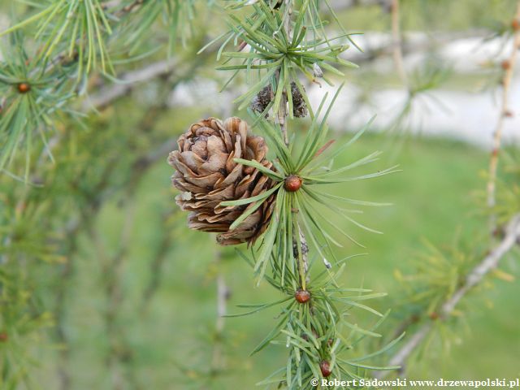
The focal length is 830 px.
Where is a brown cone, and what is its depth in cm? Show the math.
Location: (222, 178)
Endpoints: (205, 119), (240, 243)
Size in the image = sqrt((240 - 205)^2 + (243 - 119)^2) = 129 px
True size ≈ 2.9 cm
Distance from the camera = focal length * true size / size in the image = 830 * 2.9 / 129 = 18.7 cm
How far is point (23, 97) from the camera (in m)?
0.230
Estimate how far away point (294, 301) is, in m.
0.196
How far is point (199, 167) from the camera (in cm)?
18.7
